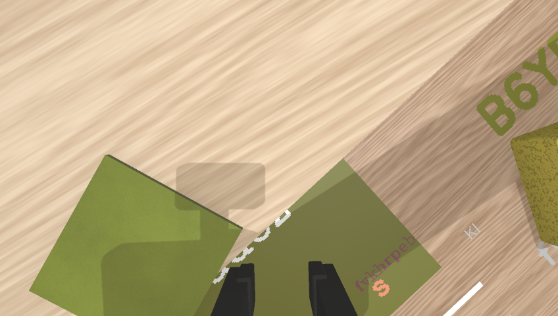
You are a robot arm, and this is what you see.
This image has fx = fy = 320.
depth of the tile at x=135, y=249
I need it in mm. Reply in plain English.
The tile at x=135, y=249 appears at a camera distance of 180 millimetres.
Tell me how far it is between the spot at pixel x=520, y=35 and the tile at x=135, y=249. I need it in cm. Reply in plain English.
A straight line from the spot at pixel x=520, y=35 to the tile at x=135, y=249 would be 25.4 centimetres long.
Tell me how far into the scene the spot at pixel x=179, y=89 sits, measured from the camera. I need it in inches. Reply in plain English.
The z-distance from the camera to the spot at pixel x=179, y=89 is 7.2 inches.
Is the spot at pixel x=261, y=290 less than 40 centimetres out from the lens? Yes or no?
Yes
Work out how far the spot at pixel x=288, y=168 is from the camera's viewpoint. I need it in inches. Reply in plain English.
In camera coordinates, the spot at pixel x=288, y=168 has a depth of 7.4 inches.
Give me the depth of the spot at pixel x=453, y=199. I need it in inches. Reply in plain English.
Seen from the camera, the spot at pixel x=453, y=199 lies at a depth of 7.6 inches.
